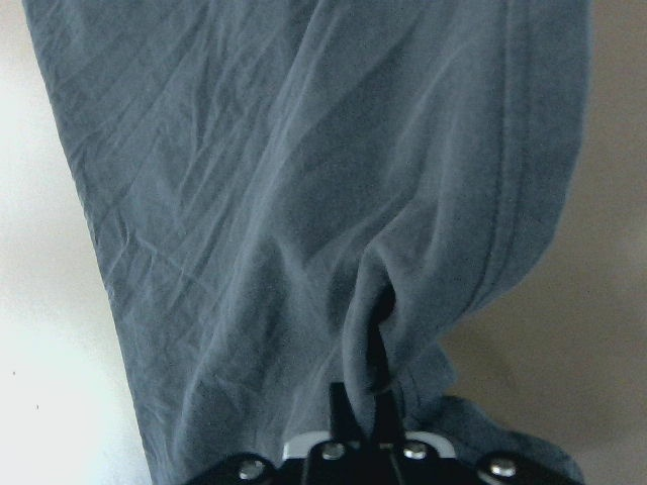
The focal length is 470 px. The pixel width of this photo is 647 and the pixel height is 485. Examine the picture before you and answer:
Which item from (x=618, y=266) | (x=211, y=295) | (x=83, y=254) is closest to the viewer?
(x=618, y=266)

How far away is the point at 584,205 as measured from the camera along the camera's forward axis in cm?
16.9

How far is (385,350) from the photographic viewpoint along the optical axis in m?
0.149

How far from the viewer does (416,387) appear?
153 millimetres

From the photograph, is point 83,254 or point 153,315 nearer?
point 153,315

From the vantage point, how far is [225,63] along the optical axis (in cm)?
26.3

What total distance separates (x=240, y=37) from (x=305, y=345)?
168mm

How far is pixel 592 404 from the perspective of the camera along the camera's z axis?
175mm

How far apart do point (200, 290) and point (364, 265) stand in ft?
0.511

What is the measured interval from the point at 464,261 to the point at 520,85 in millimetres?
55

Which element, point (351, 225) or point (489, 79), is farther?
point (351, 225)

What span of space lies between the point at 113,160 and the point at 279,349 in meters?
0.195

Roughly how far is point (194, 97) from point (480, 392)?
0.730 ft

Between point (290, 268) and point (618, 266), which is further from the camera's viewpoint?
point (290, 268)

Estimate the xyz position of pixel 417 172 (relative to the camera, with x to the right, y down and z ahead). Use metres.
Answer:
(0.036, -0.026, 0.180)

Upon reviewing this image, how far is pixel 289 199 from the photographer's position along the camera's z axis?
21.6 centimetres

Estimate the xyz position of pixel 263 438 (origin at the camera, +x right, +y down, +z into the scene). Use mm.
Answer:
(-33, 107, 254)

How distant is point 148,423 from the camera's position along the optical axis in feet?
1.048

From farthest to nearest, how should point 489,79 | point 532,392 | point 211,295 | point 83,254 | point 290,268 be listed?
point 83,254, point 211,295, point 290,268, point 532,392, point 489,79

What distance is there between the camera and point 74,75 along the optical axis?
34.9cm

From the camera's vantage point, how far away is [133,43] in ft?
1.026

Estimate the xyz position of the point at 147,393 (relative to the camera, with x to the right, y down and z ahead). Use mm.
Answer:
(-120, 103, 315)

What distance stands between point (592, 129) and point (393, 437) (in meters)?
0.127
